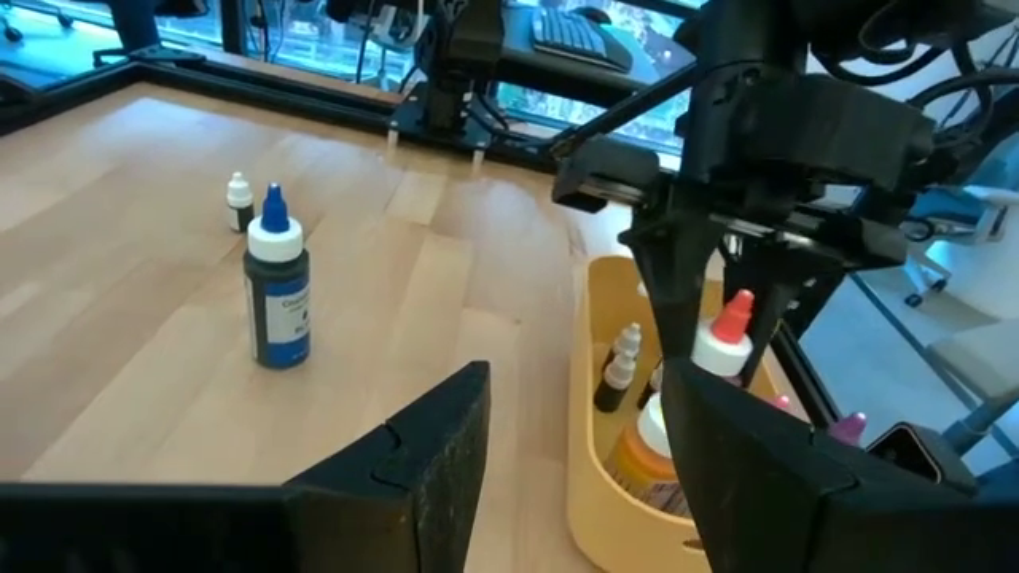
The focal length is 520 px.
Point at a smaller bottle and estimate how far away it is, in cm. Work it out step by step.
Pixel: (616, 374)
Opposite edges: (602, 412), (627, 353)
Size in pixels = √((627 - 602)² + (412 - 353)²) = 64 px
True size ≈ 4.5 cm
Depth = focal length · true size / size in pixels = 520 · 4.5 / 64 = 36.6 cm
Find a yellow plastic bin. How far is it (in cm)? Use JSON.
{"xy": [634, 540], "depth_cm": 23.5}
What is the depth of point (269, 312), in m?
0.297
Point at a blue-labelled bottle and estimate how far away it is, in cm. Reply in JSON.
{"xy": [277, 272], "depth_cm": 28.3}
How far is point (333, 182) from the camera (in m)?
0.533
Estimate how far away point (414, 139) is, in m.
0.638
